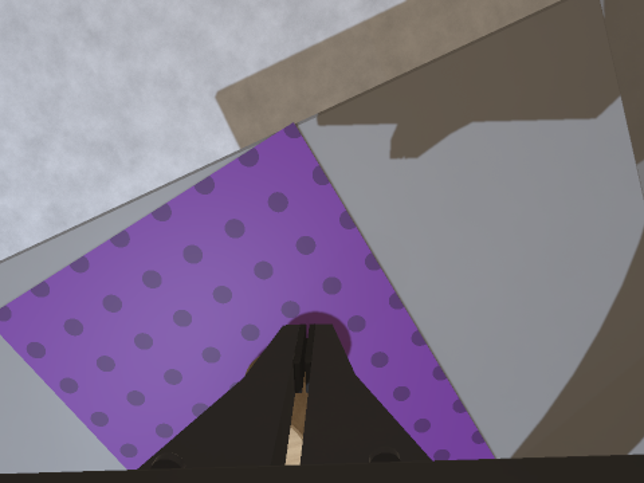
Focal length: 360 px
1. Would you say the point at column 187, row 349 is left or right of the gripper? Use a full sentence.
Relative to my fingers, the point at column 187, row 349 is on my left.
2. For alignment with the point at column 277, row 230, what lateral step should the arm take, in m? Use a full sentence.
The TCP must translate sideways to align with the point at column 277, row 230, by 0.029 m left.
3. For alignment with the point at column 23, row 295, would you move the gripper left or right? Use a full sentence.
Horizontally, the point at column 23, row 295 is offset from the gripper to the left.
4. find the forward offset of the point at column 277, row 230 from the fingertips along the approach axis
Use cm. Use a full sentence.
Projected onto the approach axis, the distance from the fingertips to the point at column 277, row 230 comes to 12.1 cm.
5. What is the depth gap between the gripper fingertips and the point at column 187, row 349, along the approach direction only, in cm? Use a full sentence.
Along where the gripper points, the separation between its tips and the point at column 187, row 349 is 11.9 cm.
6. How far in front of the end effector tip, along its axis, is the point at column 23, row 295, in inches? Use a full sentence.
The remaining forward travel before the fingers are even with the point at column 23, row 295 is 4.7 in.
